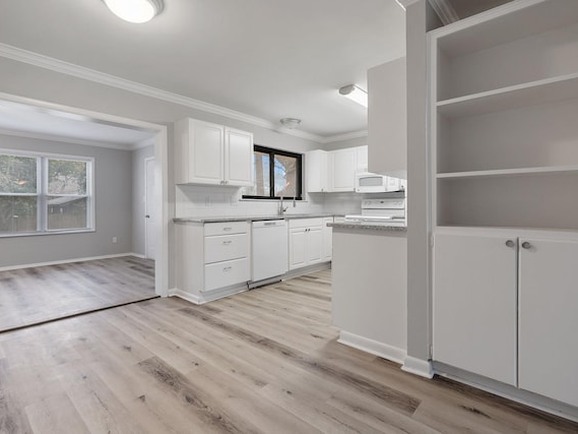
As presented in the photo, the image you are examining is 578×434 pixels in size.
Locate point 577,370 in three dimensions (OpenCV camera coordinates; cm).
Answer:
(135, 72, 139)

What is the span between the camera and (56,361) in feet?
7.00

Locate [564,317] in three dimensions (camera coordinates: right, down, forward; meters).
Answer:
(1.31, 0.48, 1.42)

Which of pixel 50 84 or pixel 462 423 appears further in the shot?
pixel 50 84

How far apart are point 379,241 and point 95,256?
6.27 metres

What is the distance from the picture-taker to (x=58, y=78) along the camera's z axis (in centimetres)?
286

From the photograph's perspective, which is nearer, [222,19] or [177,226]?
[222,19]

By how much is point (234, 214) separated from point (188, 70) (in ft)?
6.53

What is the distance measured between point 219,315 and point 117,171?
16.7 feet

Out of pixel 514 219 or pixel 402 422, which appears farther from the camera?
pixel 514 219

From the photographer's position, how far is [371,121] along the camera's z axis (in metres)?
2.21

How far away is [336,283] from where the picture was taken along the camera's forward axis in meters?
2.32

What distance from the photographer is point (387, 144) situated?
2120mm

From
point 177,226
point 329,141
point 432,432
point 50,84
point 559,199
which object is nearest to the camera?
point 432,432

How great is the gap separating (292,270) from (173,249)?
1.70 meters

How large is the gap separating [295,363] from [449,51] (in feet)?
7.42

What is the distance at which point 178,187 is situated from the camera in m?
3.75

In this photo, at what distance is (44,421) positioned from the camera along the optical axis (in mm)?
1533

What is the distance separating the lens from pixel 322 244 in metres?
4.90

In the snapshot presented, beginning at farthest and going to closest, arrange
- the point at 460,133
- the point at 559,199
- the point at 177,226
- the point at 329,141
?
1. the point at 329,141
2. the point at 177,226
3. the point at 460,133
4. the point at 559,199

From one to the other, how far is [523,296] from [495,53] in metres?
1.47

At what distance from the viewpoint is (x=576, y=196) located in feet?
5.42

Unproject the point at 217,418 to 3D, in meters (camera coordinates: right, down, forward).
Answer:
(-0.36, 1.01, 1.53)
